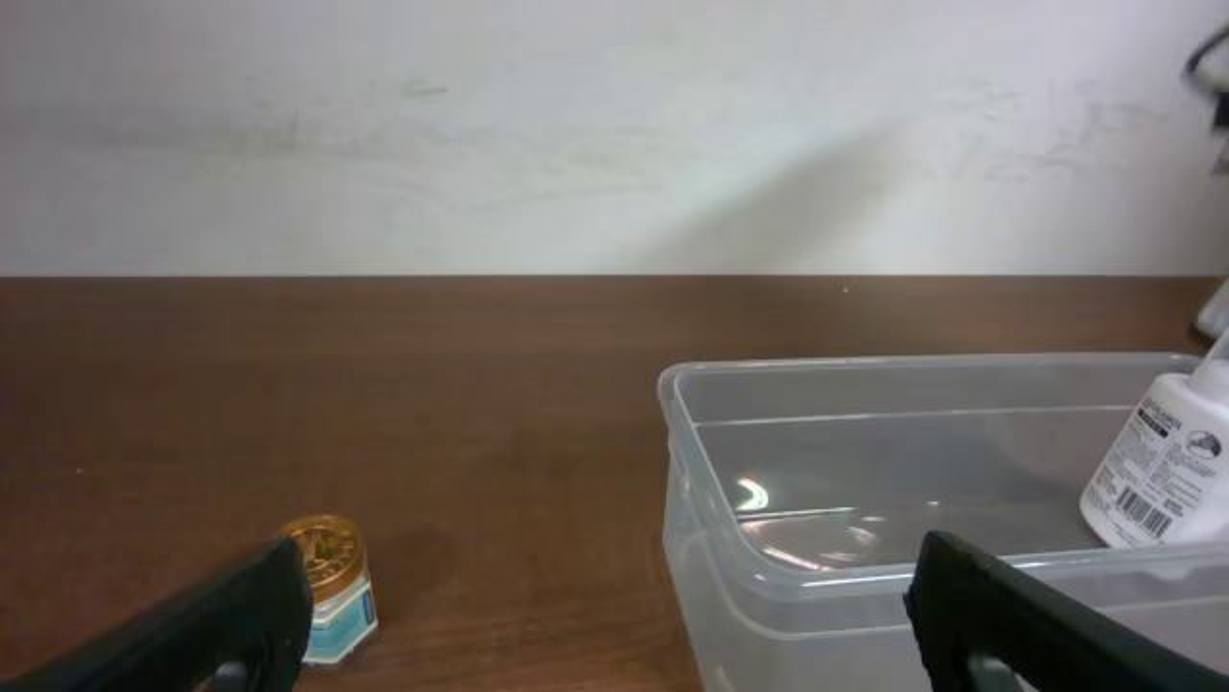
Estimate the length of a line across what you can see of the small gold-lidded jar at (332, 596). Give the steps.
Physical size ≈ 6.0 cm
Edge pixels: (316, 516), (345, 655)
Size in pixels = sqrt((345 - 316)^2 + (655 - 516)^2) = 142 px
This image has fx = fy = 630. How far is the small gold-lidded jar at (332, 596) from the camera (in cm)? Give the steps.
Depth = focal length * physical size / size in pixels = 630 * 6.0 / 142 = 26.6 cm
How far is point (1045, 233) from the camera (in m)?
0.722
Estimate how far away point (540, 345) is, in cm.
50.5
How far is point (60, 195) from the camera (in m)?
0.515
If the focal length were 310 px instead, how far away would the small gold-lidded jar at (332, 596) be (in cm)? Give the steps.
Depth = focal length * physical size / size in pixels = 310 * 6.0 / 142 = 13.1 cm
